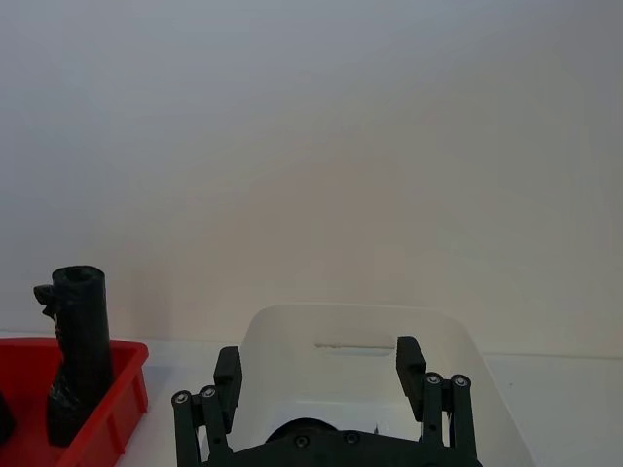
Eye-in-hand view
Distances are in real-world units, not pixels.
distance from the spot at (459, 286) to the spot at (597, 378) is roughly 18.5 cm
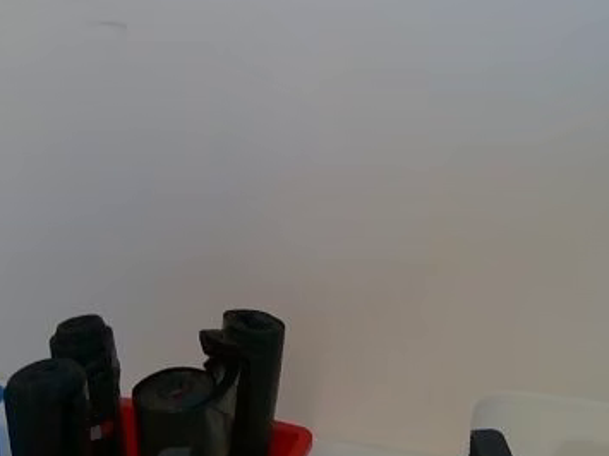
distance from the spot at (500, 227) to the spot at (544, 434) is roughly 15.1 cm
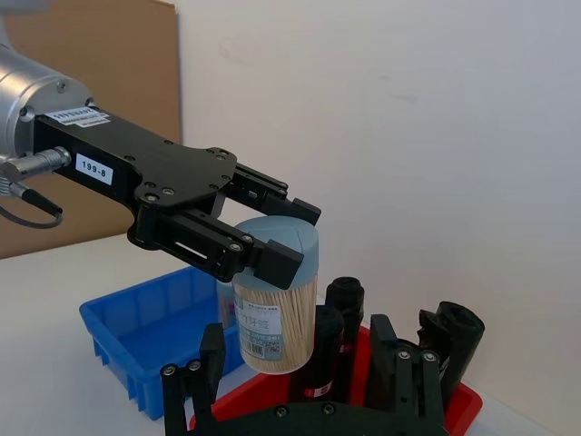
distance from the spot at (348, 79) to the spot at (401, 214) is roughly 20.9 cm
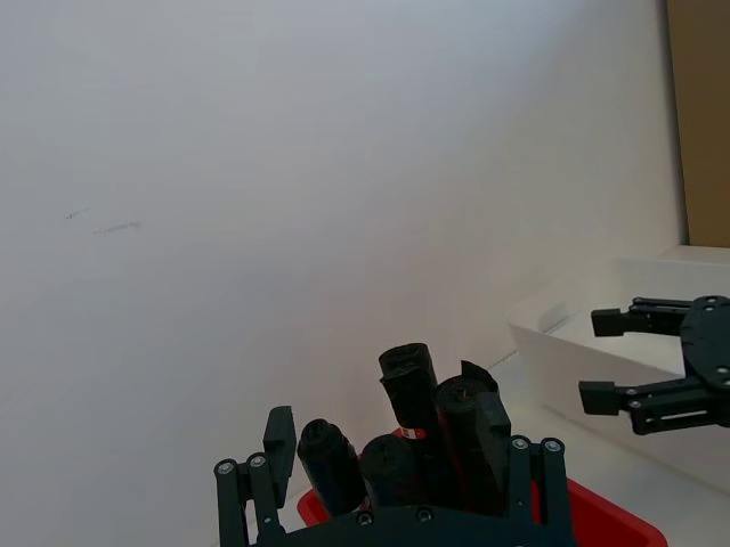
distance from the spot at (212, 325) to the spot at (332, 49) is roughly 31.8 cm
